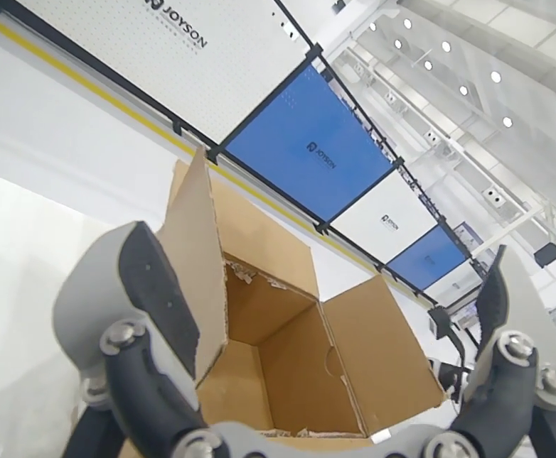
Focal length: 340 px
- Given 1 m, is point (10, 88) nearer the camera than that? Return a boolean.
- false
- Where along the depth axis is point (402, 271), counting from the camera? Use metres.
- roughly 4.86 m
- Give me the range from the camera to point (298, 300). Use metres.
- roughly 0.59 m
- How far off is point (350, 26) from whoever took this picture? Use metres.
- roughly 6.77 m
